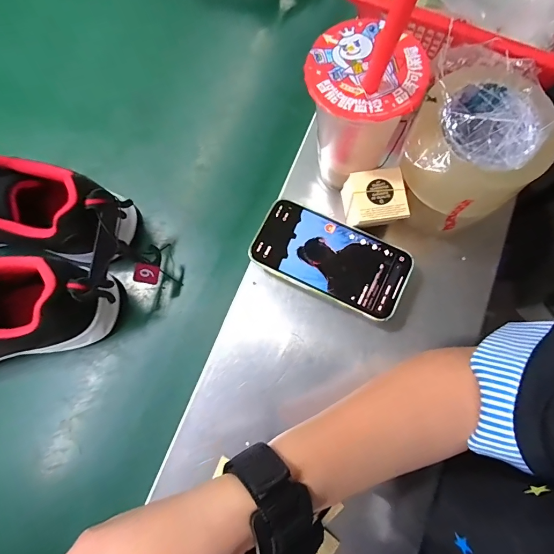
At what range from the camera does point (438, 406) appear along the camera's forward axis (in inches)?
9.34

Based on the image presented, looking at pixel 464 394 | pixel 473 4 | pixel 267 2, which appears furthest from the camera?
pixel 267 2

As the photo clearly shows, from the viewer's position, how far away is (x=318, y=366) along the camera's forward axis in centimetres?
45.4

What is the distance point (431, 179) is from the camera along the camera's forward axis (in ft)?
0.961

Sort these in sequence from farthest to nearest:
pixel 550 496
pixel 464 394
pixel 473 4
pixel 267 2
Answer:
1. pixel 267 2
2. pixel 473 4
3. pixel 464 394
4. pixel 550 496

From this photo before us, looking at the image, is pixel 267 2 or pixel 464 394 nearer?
pixel 464 394

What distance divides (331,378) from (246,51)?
1.707 ft

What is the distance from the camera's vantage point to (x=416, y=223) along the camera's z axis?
365 millimetres

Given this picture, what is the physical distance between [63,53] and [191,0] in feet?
0.637

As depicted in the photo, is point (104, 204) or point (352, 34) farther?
point (104, 204)

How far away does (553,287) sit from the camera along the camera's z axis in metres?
0.841

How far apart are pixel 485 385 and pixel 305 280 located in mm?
167

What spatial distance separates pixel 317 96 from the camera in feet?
0.834

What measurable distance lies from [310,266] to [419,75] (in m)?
0.175

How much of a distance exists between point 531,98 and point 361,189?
144mm

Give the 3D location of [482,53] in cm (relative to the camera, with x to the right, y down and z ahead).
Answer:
(15.6, -16.8, 25.6)

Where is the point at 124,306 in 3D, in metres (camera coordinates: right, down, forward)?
(-0.164, 0.032, 0.392)

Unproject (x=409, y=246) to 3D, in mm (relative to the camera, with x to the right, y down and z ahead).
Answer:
(145, -33, 374)

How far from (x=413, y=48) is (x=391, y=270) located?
0.584ft

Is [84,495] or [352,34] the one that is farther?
[84,495]

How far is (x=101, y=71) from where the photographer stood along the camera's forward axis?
0.523m

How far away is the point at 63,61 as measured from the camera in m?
0.498

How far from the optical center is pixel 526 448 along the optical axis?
0.663 feet
